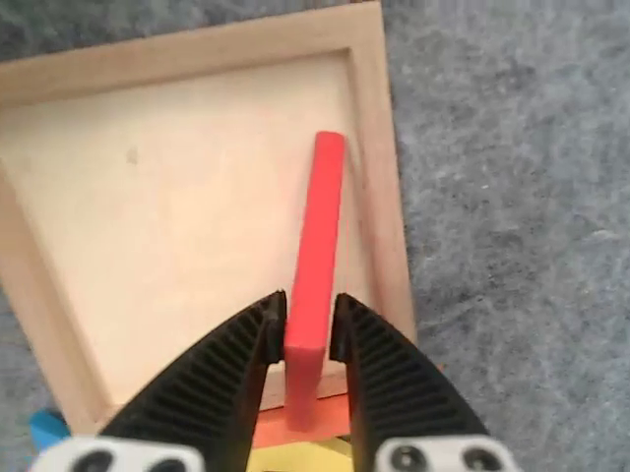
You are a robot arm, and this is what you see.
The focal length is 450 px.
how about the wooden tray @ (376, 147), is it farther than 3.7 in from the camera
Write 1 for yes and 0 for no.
1
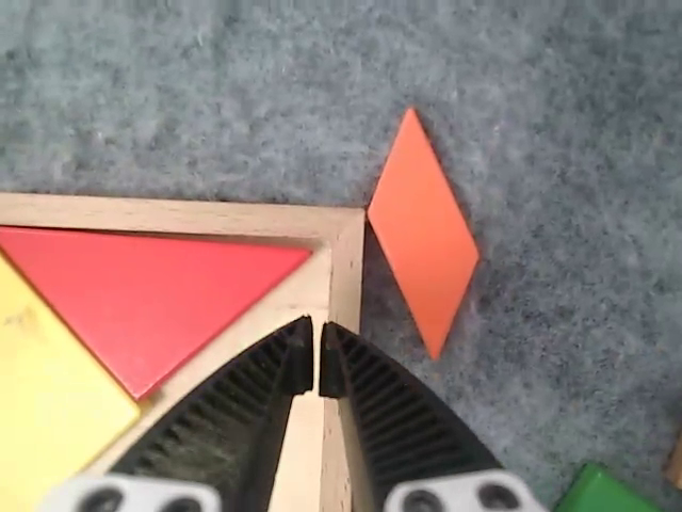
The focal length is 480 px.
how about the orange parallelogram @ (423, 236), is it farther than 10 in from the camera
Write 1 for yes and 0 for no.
0
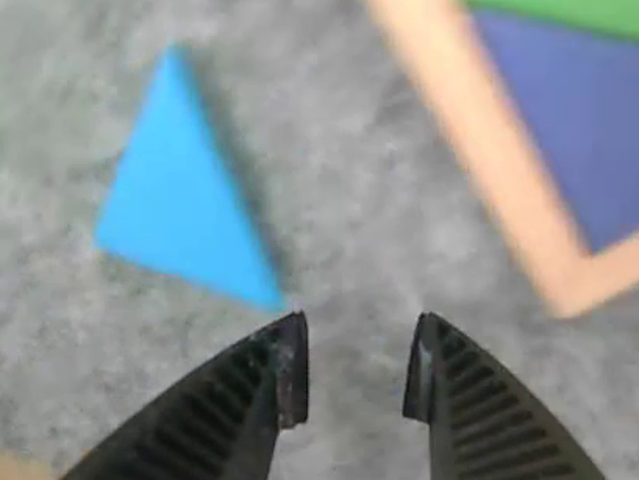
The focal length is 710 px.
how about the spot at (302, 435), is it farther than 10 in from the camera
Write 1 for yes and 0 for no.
0
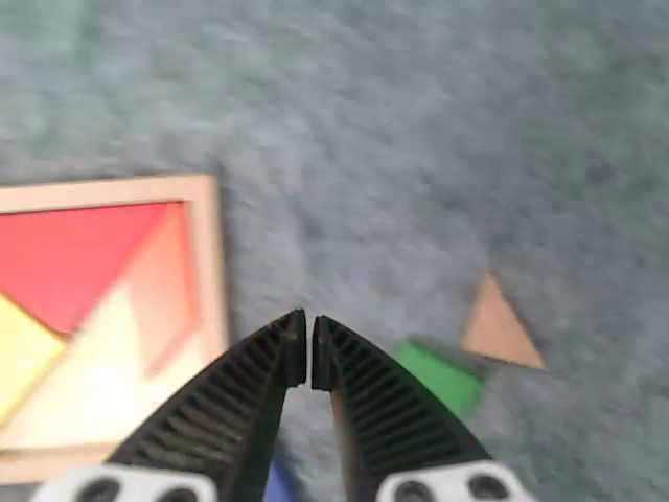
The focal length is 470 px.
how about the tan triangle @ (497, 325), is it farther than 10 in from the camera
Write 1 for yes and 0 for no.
0
